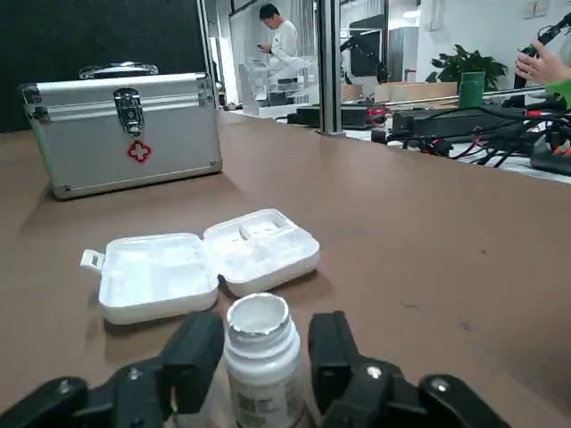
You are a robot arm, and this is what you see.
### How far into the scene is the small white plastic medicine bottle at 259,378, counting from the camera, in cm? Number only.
13.5

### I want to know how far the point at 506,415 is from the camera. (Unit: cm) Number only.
15.0

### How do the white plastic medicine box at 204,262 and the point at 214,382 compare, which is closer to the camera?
point at 214,382

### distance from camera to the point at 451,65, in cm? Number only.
344.3

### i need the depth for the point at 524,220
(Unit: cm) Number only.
33.1

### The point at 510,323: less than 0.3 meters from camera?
Yes

